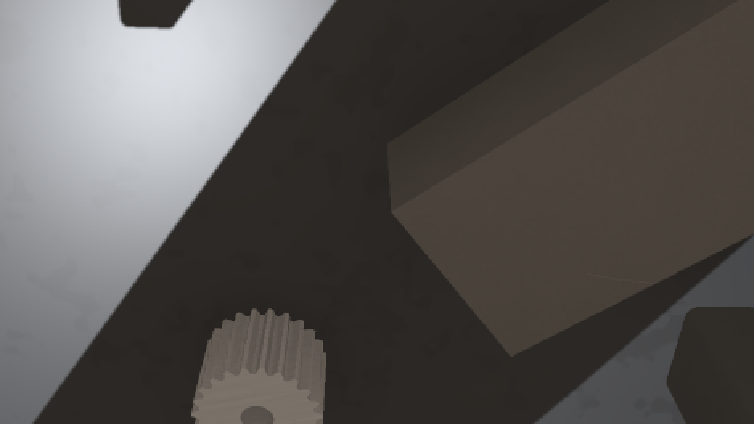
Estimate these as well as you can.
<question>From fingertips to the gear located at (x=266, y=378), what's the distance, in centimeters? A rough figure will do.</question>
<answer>8 cm</answer>
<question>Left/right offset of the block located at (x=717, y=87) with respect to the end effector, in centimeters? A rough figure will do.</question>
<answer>right by 7 cm</answer>
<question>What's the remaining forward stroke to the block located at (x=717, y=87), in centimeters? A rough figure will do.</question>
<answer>4 cm</answer>
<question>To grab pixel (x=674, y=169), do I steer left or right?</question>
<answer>right</answer>
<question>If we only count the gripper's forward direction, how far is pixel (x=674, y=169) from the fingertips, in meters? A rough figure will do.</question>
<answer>0.04 m</answer>
